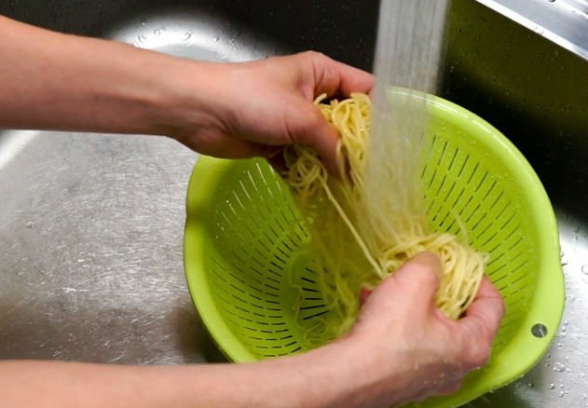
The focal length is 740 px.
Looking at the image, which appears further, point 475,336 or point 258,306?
point 258,306

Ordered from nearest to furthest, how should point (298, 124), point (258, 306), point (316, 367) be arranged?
point (316, 367)
point (298, 124)
point (258, 306)

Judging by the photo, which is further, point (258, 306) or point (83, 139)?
point (83, 139)

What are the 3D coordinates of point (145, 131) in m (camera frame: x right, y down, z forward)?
(-0.17, -0.08, 0.85)

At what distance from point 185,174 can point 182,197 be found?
1.6 inches

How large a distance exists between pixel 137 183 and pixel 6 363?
0.65m

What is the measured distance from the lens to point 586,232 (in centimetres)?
110

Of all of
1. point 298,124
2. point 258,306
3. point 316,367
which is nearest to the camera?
point 316,367

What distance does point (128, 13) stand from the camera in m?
1.25

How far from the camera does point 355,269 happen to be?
3.06 feet

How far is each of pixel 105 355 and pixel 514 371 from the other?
0.55 meters

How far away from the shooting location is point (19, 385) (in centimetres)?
51

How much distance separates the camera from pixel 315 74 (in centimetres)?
88

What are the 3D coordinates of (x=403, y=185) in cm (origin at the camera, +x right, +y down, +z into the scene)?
(13, -2, 87)

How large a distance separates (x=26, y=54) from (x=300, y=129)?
0.30 metres

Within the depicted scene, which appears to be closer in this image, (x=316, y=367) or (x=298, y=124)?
(x=316, y=367)

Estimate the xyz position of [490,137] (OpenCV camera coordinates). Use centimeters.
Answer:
(25, -8, 94)

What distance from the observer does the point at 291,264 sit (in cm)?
102

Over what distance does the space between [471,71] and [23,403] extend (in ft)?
2.55

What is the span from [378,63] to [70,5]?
65cm

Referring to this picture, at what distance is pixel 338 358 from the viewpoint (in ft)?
2.11

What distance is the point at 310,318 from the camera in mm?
994

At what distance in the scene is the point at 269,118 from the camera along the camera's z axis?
0.81m
